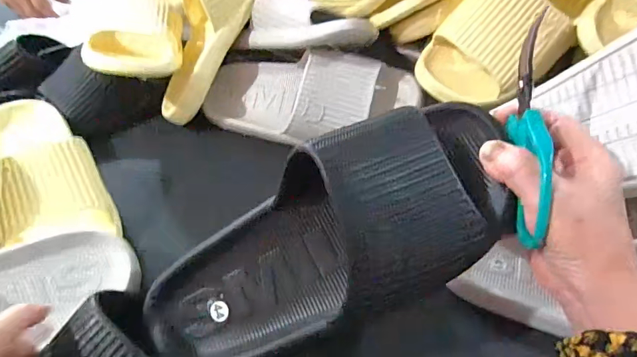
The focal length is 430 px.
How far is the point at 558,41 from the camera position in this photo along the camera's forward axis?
425mm

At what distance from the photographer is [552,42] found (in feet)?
1.384

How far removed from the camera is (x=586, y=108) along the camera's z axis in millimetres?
325

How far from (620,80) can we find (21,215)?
0.500m

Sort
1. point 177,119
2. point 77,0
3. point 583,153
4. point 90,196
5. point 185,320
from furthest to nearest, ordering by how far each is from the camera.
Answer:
point 77,0, point 177,119, point 90,196, point 185,320, point 583,153

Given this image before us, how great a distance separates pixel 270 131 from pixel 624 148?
13.51 inches

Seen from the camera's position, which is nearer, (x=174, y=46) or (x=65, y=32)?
(x=174, y=46)

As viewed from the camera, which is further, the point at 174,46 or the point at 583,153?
the point at 174,46

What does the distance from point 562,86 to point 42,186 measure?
449mm

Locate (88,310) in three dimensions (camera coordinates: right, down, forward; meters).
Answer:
(-0.147, 0.084, 0.275)

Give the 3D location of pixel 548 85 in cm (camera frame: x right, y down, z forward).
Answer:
(18.8, -7.6, 35.1)

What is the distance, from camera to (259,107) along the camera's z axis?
52.0cm

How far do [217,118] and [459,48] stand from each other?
0.931ft

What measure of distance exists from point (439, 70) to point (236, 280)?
12.19 inches

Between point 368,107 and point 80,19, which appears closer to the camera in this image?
point 368,107

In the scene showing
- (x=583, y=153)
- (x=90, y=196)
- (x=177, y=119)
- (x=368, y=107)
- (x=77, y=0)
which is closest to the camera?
(x=583, y=153)

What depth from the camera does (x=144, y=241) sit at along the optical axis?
41.0 cm

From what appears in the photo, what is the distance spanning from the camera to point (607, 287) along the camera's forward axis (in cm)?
23.8

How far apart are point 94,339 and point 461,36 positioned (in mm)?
411

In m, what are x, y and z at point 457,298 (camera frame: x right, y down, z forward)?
(0.109, 0.094, 0.335)

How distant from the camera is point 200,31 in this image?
0.548 metres

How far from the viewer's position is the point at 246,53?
513 millimetres

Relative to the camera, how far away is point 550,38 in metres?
0.418
